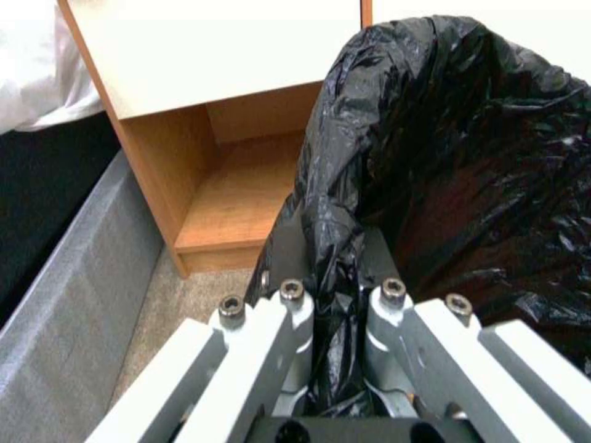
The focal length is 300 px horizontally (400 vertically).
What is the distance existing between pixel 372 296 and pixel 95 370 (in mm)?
495

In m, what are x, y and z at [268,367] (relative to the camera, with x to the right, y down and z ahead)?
(-0.006, 0.027, 0.075)

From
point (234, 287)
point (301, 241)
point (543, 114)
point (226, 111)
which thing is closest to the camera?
point (301, 241)

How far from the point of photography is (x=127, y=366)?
1.663ft

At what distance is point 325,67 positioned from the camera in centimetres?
38.6

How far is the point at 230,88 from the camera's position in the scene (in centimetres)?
41.4

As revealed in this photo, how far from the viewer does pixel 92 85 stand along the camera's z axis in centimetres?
48.4

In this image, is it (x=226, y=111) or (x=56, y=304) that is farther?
(x=226, y=111)

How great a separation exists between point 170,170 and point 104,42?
0.214 meters

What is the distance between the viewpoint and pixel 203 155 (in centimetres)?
72.1

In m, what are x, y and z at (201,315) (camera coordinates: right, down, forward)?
(-0.169, 0.127, 0.550)

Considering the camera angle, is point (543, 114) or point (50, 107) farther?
point (50, 107)

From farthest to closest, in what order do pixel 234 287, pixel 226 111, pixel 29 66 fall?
pixel 226 111 → pixel 234 287 → pixel 29 66

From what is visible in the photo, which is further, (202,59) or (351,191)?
(202,59)

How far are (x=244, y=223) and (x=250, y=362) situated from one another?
1.718ft

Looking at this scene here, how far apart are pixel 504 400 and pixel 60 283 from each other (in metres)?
0.509

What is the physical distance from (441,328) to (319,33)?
354 millimetres

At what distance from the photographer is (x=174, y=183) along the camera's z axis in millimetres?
591

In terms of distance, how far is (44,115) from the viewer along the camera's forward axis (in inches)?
16.69

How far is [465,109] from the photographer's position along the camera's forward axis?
17.4 centimetres

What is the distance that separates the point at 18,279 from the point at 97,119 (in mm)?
250

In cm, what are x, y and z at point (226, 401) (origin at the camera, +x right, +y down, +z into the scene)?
(-1.4, 2.8, 6.3)

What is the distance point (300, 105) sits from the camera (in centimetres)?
75.1
